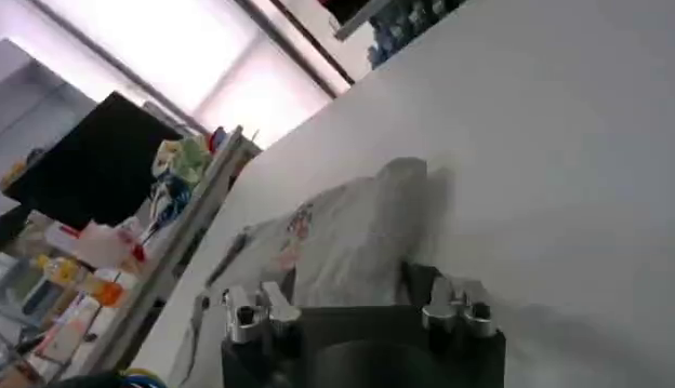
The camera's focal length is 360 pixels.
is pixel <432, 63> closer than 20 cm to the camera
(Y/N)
N

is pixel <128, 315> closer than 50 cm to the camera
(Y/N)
N

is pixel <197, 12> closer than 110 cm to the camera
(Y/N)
N

